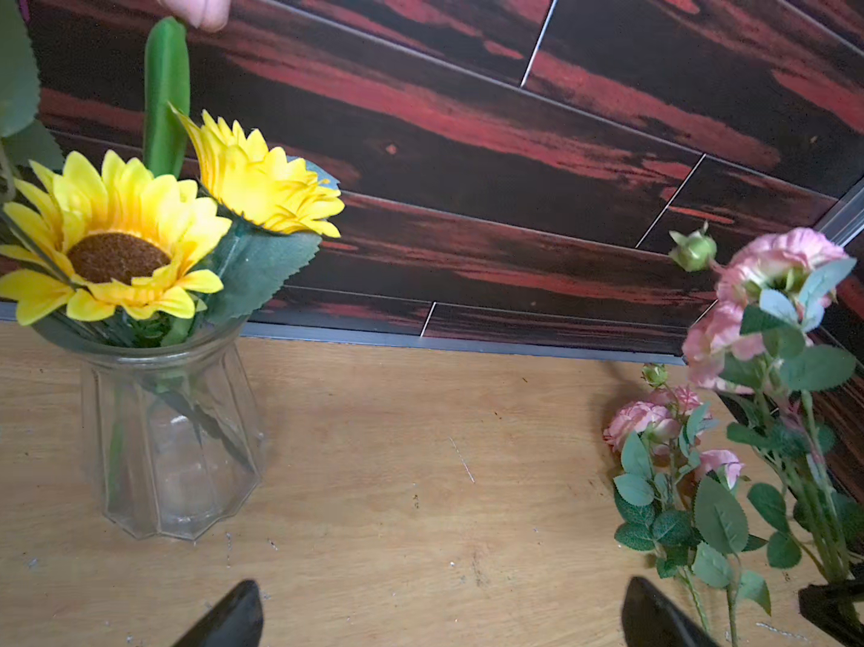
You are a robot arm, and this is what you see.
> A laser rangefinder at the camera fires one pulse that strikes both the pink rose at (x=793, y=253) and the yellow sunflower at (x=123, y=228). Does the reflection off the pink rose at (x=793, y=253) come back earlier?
no
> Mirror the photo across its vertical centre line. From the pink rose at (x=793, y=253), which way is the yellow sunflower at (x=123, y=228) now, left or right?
right
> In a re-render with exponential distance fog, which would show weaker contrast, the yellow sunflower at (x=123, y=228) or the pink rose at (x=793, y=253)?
the pink rose
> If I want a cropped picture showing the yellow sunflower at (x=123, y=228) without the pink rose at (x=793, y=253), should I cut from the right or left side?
right
